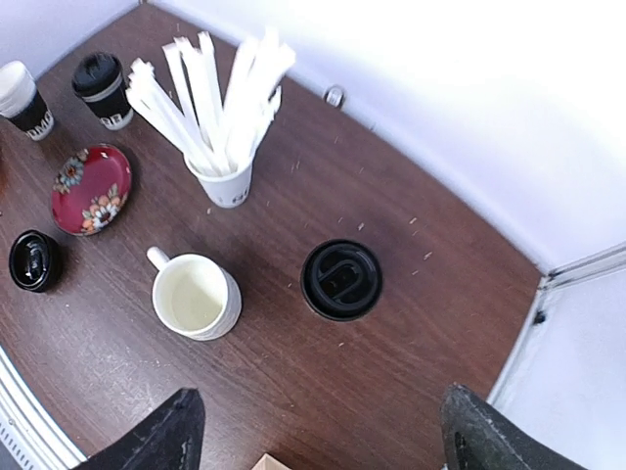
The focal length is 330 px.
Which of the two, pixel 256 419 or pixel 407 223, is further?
pixel 407 223

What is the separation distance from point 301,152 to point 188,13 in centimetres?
48.3

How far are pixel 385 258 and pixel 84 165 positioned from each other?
20.20 inches

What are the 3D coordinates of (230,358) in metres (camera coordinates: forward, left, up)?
(0.406, 0.115, -0.166)

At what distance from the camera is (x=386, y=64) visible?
466 mm

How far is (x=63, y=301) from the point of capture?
1.280ft

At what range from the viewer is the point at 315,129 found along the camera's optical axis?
1.767 feet

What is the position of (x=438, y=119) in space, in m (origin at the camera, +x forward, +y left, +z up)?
(0.487, -0.193, 0.180)

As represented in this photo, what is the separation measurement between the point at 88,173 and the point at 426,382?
0.620 metres

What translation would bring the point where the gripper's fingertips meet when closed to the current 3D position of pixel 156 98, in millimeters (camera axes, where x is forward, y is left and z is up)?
(198, 164, 190)

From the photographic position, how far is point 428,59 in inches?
16.28

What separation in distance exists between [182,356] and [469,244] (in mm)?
466

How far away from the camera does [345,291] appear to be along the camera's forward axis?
33.4 cm

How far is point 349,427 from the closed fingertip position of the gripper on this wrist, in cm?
36.9

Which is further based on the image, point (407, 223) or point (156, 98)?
point (407, 223)

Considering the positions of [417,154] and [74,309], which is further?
[417,154]

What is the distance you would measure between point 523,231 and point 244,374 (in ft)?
1.713

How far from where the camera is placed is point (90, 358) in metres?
0.372

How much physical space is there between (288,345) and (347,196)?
23.6 cm

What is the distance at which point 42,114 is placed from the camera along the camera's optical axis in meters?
0.437

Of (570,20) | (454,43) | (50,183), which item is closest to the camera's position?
(570,20)

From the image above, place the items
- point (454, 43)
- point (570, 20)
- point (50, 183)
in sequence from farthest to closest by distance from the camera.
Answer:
point (50, 183), point (454, 43), point (570, 20)

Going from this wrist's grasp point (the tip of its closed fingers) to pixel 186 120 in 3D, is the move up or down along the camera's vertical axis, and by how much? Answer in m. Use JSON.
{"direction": "up", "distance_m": 0.179}

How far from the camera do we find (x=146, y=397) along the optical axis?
37.0 centimetres

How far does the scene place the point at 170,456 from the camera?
0.239ft

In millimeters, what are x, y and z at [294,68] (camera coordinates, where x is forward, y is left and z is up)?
(589, 45, 318)

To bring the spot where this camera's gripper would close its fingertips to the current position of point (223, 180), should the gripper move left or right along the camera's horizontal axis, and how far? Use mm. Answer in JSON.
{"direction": "left", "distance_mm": 111}
